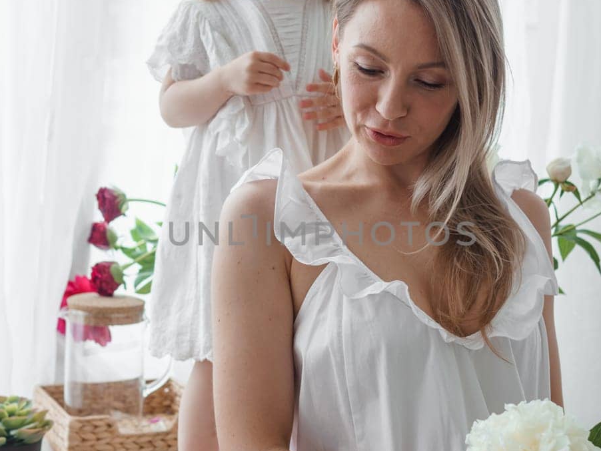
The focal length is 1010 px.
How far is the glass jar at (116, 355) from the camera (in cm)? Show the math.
Opposite edges: (114, 295), (114, 414)
Physical size ~ 20.9 cm
Apparent size = 414 - 295 = 119 px
Depth = focal length * physical size / apparent size = 1010 * 20.9 / 119 = 177.4 cm
